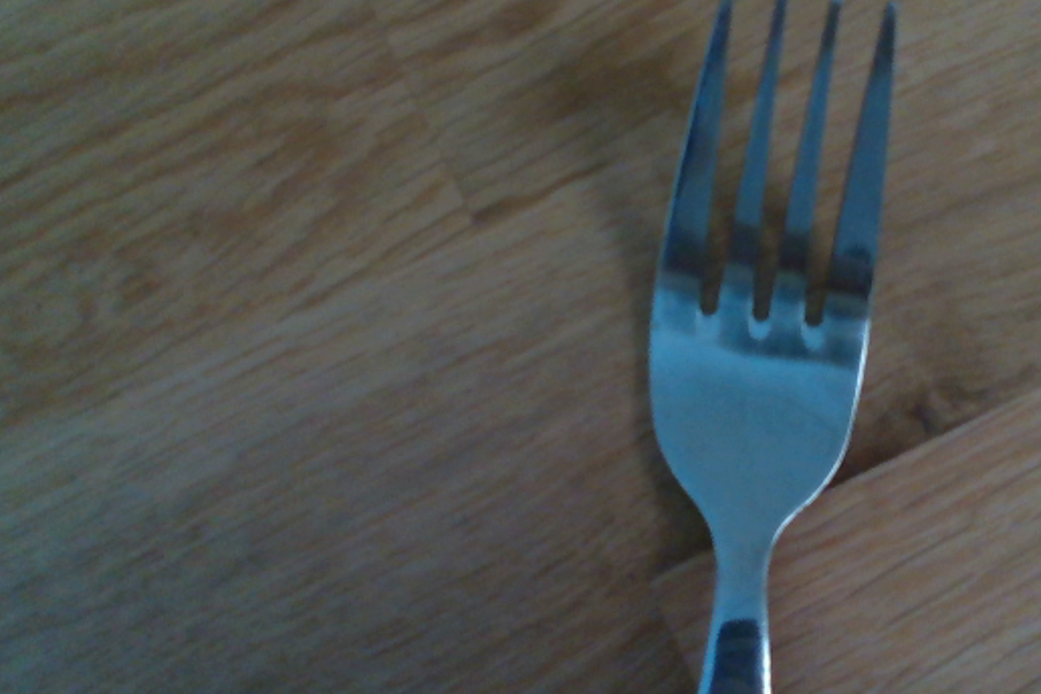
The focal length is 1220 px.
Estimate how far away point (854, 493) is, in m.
0.153
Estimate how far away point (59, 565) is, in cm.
15.2
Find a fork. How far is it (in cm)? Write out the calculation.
Position in the image: (751, 396)
Opposite edges: (649, 372), (858, 394)
Apparent span = √((858 − 649)² + (394 − 372)²) = 210 px
Actual span ≈ 2.6 cm
Depth = focal length × actual span ÷ apparent span = 1220 × 2.6 ÷ 210 = 15.1 cm
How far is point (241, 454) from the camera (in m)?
0.155
